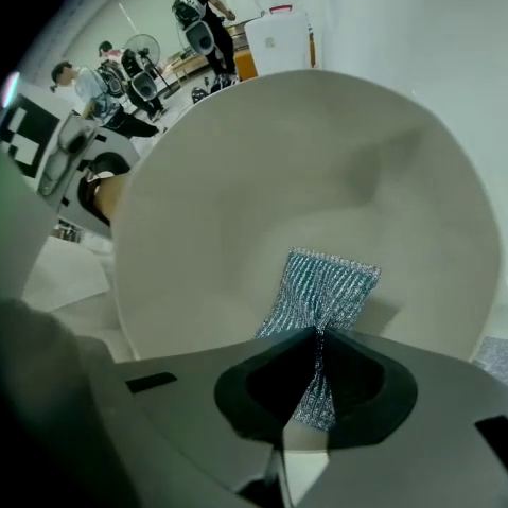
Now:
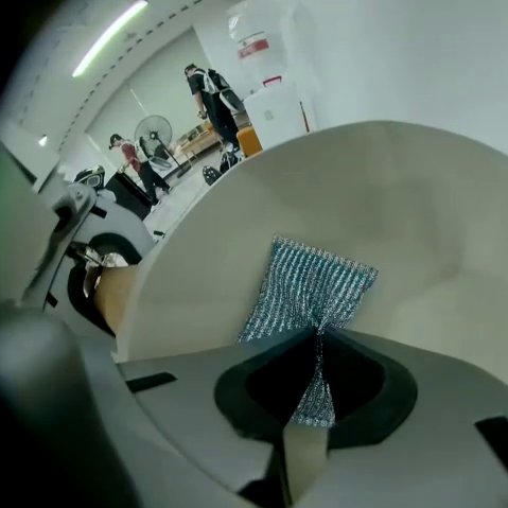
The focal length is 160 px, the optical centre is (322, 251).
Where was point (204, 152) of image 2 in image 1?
[195, 72]
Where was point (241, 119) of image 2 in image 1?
[241, 40]
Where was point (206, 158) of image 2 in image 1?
[197, 79]
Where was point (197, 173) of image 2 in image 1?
[186, 95]
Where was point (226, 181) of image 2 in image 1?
[195, 114]
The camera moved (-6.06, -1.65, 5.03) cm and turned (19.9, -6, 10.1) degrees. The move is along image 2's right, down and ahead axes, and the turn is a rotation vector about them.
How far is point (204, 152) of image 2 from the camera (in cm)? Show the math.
In image 1: (195, 72)
Lens distortion: too large to triangulate
Depth by eye ≈ 256.9 cm
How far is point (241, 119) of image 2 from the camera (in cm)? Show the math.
In image 1: (241, 40)
Lens distortion: too large to triangulate
Depth by eye ≈ 234.1 cm
